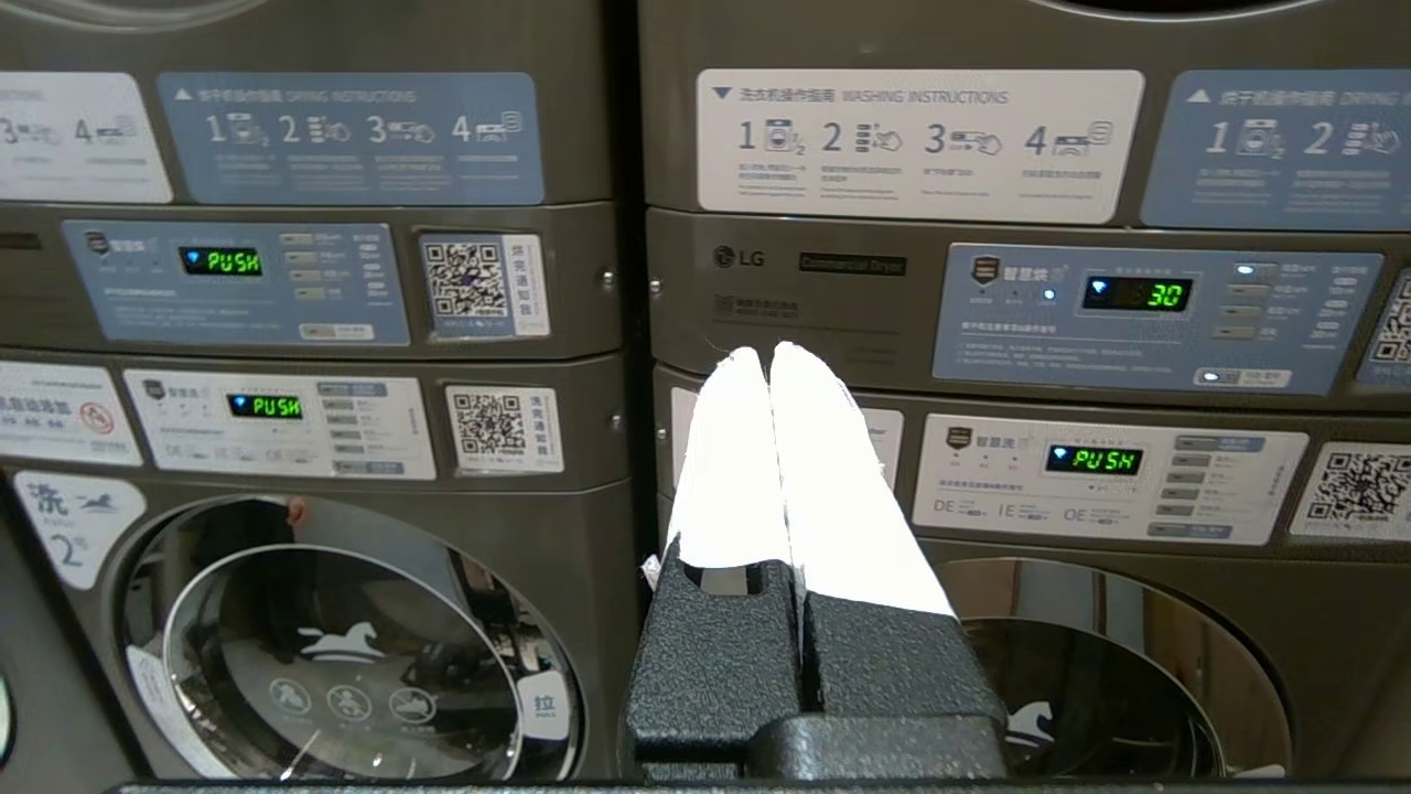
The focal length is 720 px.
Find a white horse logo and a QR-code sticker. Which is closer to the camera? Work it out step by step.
White horse logo: pixel (335, 646), depth ~ 80.1 cm
QR-code sticker: pixel (502, 415), depth ~ 64.9 cm
Depths: 64.9 < 80.1
Closer to the camera: QR-code sticker
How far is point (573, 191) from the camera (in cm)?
56.7
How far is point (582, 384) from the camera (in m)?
0.639
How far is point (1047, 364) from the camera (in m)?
0.532
